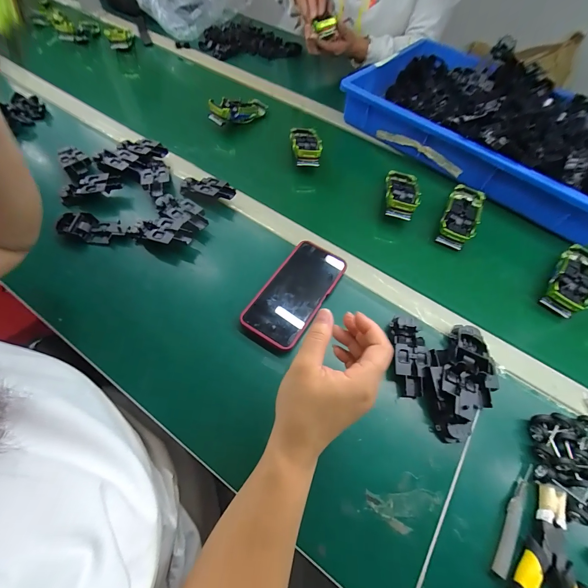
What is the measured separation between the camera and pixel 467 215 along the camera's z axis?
1.576ft

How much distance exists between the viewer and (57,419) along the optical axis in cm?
22.5

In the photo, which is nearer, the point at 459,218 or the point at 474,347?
the point at 474,347

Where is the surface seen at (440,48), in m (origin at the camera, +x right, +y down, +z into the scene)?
(0.347, -0.584, 0.691)

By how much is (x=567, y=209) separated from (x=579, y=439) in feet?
1.13

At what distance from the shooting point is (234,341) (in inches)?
15.01

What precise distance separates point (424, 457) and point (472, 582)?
0.10 m

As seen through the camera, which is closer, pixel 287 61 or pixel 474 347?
pixel 474 347

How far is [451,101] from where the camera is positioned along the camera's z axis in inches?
25.97

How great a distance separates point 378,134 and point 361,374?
1.845 feet

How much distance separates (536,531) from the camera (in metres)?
0.28

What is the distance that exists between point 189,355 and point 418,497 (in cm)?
30.7

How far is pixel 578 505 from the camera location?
0.961 ft

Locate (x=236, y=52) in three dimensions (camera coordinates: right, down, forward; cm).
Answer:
(-15.8, -66.2, 79.8)

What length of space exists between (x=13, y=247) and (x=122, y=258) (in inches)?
5.06

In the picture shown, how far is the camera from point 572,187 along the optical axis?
0.44 metres

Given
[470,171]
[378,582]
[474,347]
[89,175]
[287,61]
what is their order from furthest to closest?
1. [287,61]
2. [470,171]
3. [89,175]
4. [474,347]
5. [378,582]

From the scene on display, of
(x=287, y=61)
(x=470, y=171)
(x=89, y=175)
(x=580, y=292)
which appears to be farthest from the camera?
(x=287, y=61)

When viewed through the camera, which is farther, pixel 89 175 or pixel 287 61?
pixel 287 61

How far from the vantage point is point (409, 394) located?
0.35m

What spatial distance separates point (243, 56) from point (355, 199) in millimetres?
528

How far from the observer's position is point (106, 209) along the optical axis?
463 mm

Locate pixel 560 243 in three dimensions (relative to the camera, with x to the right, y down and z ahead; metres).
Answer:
(0.442, -0.084, 0.481)
